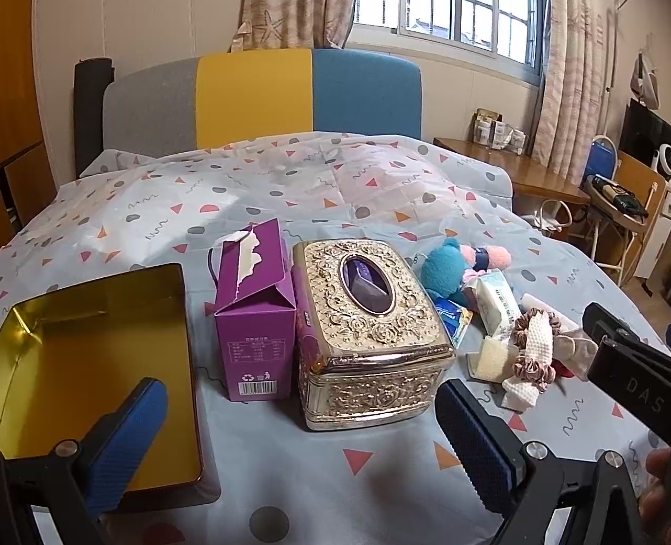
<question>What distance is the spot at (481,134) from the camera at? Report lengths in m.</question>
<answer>1.284m</answer>
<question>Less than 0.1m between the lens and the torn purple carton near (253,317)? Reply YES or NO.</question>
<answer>NO</answer>
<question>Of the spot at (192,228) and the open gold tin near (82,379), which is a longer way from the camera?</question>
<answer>the spot at (192,228)</answer>
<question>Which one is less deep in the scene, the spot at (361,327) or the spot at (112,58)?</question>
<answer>the spot at (361,327)</answer>
